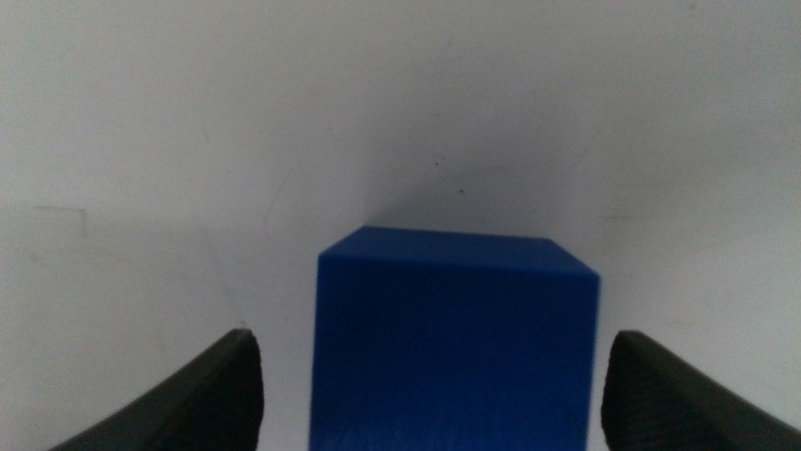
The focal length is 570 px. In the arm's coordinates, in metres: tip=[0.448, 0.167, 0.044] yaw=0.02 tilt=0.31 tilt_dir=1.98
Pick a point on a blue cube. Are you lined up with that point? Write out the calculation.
Blue cube: at (454, 327)
Spot straight below the gripper: (432, 375)
Offset right in the picture ≈ 0.005 m
Offset up in the picture ≈ 0.014 m
Picture right, in the arm's axes = (cos(yaw), sin(yaw)) = (cos(0.02), sin(0.02)) = (1.000, 0.020)
Picture up, in the arm's axes = (-sin(yaw), cos(yaw)) = (-0.020, 1.000)
Move = offset right * picture right + offset up * picture up = 0.005 * (1.000, 0.020) + 0.014 * (-0.020, 1.000) = (0.005, 0.014) m
Target = tip + move = (0.448, 0.167) + (0.005, 0.014) = (0.453, 0.181) m
Length of the move = sqrt(0.005^2 + 0.014^2) = 0.015 m
Lined up (within 0.02 m)? 0.015 < 0.02, so yes
